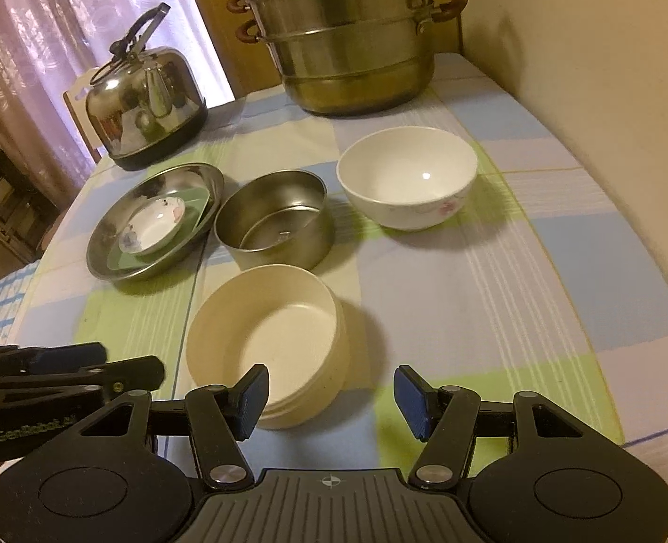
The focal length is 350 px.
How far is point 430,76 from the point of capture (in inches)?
18.66

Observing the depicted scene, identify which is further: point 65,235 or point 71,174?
point 71,174

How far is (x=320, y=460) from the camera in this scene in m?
0.210

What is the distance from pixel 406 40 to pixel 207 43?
1.286 m

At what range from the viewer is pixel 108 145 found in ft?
1.767

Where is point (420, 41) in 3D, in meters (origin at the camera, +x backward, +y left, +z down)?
(-0.409, -0.122, -0.326)

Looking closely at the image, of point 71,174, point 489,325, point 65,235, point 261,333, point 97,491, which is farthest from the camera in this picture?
point 71,174

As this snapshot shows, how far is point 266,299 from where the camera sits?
28.3 cm

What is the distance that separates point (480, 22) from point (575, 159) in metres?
0.345

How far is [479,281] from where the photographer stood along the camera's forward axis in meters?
0.270

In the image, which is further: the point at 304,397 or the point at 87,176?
the point at 87,176

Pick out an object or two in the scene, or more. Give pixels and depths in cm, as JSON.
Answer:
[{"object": "checked-cloth worktop", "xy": [520, 292], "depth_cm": 25.4}]

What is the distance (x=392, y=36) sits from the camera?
0.386m

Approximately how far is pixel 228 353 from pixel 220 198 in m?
0.196

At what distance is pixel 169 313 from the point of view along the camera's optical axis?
1.080ft

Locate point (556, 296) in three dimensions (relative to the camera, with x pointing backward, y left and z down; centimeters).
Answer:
(-24.3, -18.0, 1.8)

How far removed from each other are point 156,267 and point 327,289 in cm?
22.2

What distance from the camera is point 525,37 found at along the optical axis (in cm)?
36.7
